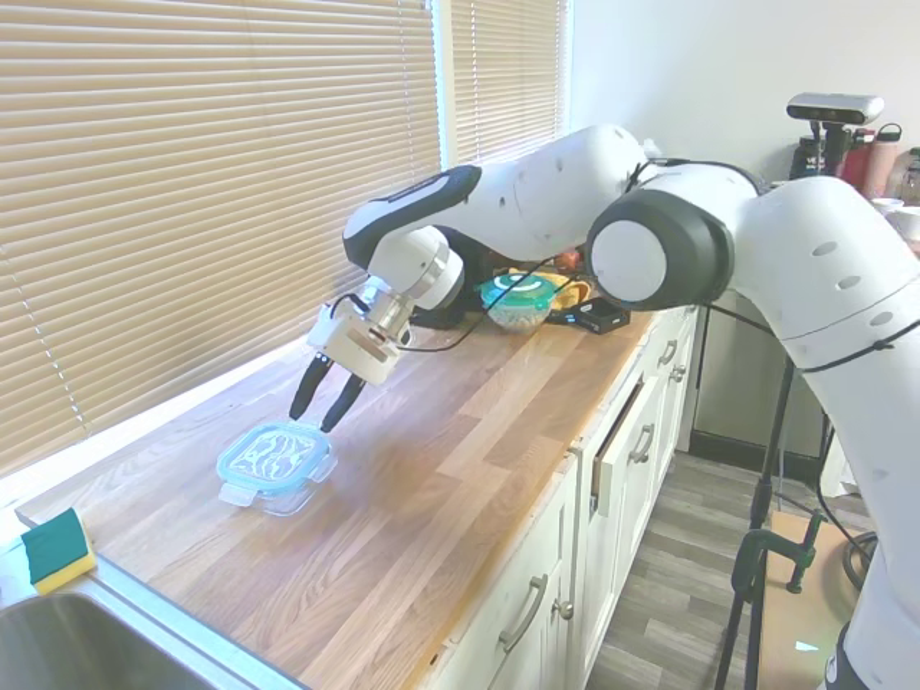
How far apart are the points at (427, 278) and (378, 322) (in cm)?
11.9
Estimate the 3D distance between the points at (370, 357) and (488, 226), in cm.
34.2
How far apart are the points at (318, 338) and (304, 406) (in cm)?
10.5
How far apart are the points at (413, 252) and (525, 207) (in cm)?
20.9
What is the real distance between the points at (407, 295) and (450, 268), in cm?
7.1
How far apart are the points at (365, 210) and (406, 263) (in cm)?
8.6
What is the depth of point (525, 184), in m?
0.586
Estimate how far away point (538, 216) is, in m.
0.588
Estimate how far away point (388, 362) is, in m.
0.934
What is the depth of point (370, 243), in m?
0.725
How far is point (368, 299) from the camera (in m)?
0.842
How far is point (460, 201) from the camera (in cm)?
62.6
